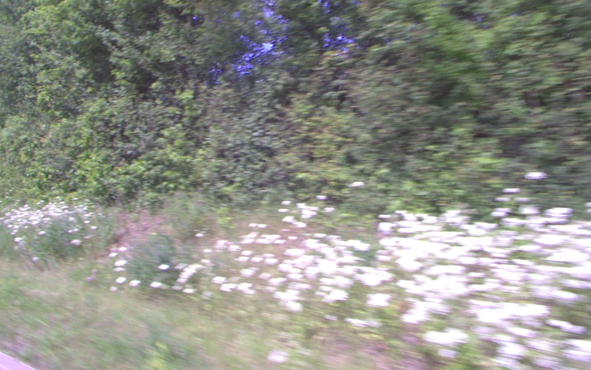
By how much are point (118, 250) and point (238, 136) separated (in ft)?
10.3

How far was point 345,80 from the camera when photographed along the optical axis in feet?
20.2

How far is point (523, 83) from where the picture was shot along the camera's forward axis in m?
4.77

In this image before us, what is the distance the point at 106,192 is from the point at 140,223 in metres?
2.09

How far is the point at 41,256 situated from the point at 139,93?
472 centimetres

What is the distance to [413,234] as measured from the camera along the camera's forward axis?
4630mm

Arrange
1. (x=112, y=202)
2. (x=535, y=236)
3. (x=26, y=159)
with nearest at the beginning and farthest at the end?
(x=535, y=236)
(x=112, y=202)
(x=26, y=159)

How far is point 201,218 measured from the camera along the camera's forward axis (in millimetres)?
7118

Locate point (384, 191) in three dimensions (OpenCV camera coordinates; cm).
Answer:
(130, 9, 574)

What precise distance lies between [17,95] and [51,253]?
11427 millimetres

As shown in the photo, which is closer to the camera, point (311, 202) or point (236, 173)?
point (311, 202)

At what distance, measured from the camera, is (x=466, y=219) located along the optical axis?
14.3 ft

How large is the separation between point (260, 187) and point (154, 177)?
313cm

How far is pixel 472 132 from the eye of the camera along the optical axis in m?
5.08

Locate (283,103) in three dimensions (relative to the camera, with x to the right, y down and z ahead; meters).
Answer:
(-0.22, -1.46, 7.29)

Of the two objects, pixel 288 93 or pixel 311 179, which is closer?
pixel 311 179

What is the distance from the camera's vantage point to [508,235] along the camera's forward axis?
178 inches

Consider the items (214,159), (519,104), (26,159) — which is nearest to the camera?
(519,104)

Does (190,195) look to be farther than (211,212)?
Yes

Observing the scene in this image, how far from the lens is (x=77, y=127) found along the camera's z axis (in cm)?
1061

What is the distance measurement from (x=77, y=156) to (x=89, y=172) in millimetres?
708

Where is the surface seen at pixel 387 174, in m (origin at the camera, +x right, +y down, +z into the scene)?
(1.34, -0.15, 5.73)

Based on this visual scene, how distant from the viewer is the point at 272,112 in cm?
730
